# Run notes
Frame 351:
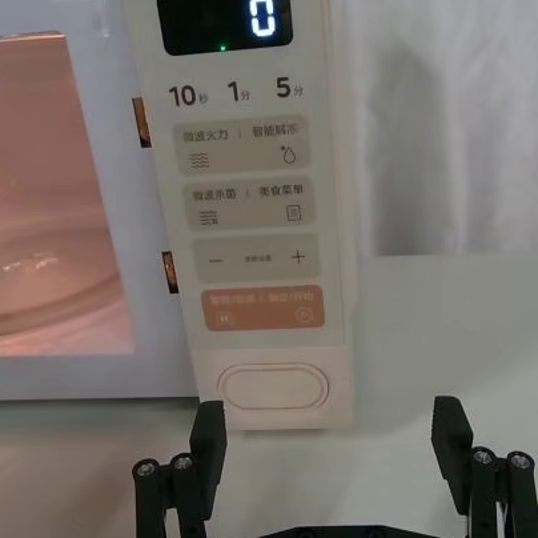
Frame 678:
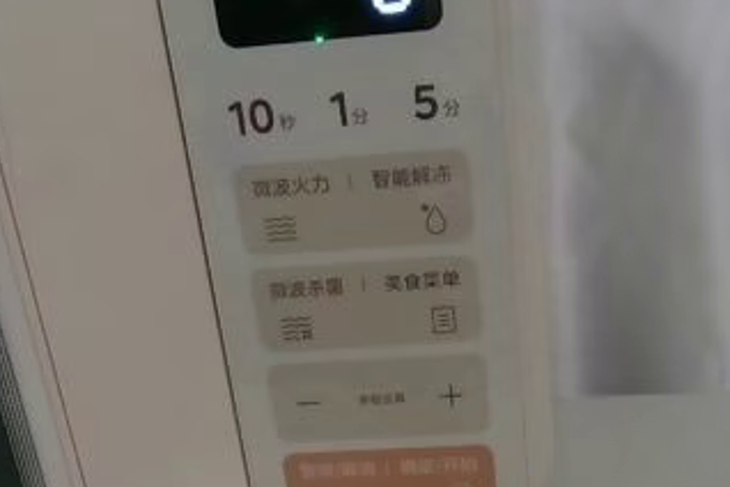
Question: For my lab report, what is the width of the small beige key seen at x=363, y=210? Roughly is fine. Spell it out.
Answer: Two centimetres.

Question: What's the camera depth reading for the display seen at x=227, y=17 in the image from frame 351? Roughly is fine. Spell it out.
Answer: Twenty-one centimetres.

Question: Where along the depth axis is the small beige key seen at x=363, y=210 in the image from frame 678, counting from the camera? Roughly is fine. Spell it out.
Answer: Twenty-two centimetres.

